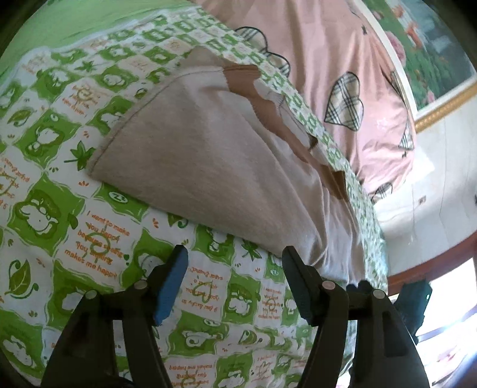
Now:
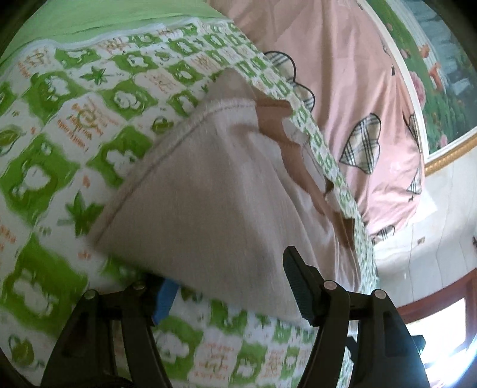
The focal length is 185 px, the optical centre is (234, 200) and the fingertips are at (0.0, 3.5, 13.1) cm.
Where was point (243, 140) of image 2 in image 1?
[212, 96]
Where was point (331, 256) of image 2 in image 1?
[317, 197]
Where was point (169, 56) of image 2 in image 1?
[144, 45]
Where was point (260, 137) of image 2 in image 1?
[229, 94]
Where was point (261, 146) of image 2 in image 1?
[231, 101]
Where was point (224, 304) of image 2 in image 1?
[209, 231]
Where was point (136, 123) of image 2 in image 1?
[123, 93]
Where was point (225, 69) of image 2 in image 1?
[195, 47]
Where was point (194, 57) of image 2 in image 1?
[166, 42]
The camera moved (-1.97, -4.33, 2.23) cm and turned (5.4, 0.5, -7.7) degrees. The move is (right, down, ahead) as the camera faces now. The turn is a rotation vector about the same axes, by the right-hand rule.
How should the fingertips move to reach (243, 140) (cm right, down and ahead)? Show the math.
Same point in image 1: (212, 96)
Lens distortion: too large to triangulate
Estimated depth ≈ 15.9 cm
Right of the camera ≈ 0.8 cm
Down from the camera ≈ -5.4 cm
Offset = (right, down, depth) - fingertips = (0.8, -5.4, 15.9) - (0.0, 3.5, 13.1) = (0.8, -8.9, 2.8) cm
Between the fingers? no
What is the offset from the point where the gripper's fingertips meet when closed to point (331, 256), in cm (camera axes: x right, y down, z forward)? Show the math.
Same point in image 1: (317, 197)
Lens distortion: too large to triangulate
Estimated depth ≈ 22.8 cm
Right of the camera ≈ 13.7 cm
Down from the camera ≈ 8.0 cm
Offset = (right, down, depth) - fingertips = (13.7, 8.0, 22.8) - (0.0, 3.5, 13.1) = (13.7, 4.5, 9.7) cm
Between the fingers? no
